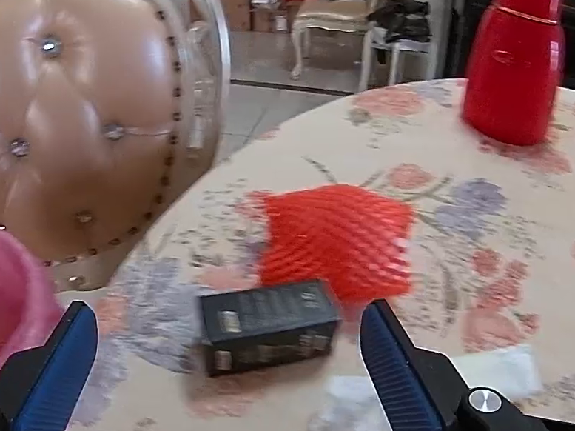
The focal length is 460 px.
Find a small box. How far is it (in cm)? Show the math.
Position in the image: (252, 329)
Opposite edges: (203, 336), (339, 317)
Size in pixels = √((339 - 203)² + (336 - 317)²) = 137 px
Real size ≈ 8.3 cm
Depth = focal length · real size / size in pixels = 460 · 8.3 / 137 = 27.9 cm
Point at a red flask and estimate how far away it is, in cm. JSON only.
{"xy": [515, 65], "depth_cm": 47.7}
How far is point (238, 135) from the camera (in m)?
2.30
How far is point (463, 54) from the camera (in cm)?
196.4
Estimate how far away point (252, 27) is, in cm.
381.2
